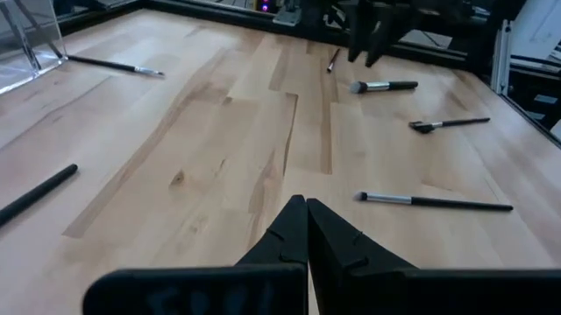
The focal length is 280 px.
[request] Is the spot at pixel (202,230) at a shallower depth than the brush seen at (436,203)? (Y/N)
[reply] Y
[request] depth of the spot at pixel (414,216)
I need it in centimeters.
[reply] The spot at pixel (414,216) sits about 23.8 centimeters away.
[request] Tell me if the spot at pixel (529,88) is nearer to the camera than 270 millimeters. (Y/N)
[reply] N
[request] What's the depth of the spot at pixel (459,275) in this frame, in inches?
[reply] 1.4 inches or so.
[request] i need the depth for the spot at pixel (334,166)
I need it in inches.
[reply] It's 10.8 inches away.
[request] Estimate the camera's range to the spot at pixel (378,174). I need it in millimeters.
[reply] Roughly 275 millimeters.
